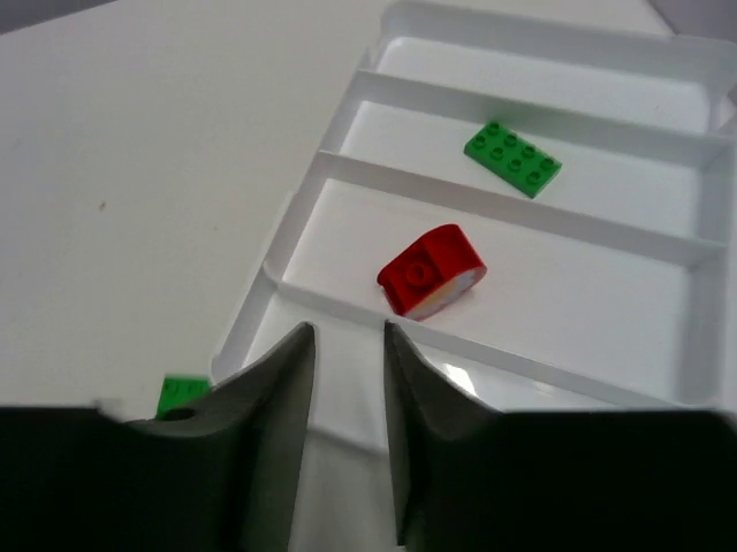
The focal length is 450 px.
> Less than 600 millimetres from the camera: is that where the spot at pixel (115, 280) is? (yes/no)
Yes
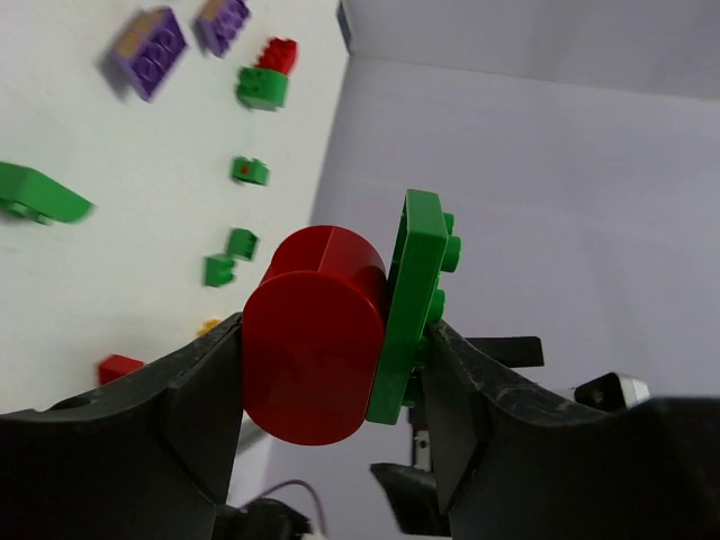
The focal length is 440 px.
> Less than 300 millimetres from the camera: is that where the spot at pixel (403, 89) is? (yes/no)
No
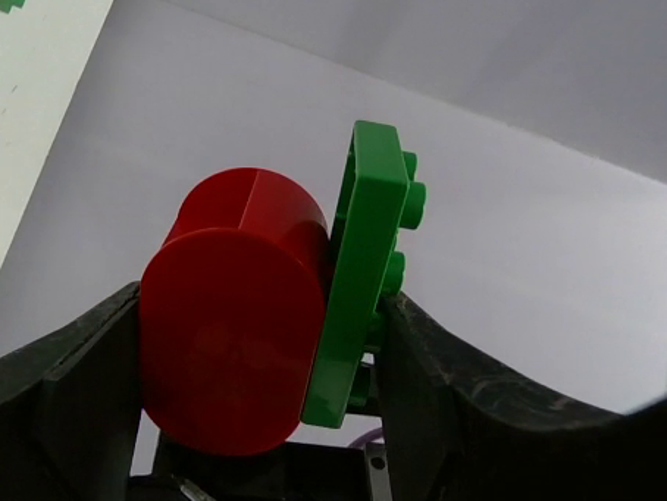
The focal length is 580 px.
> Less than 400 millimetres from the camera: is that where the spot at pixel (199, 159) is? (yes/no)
No
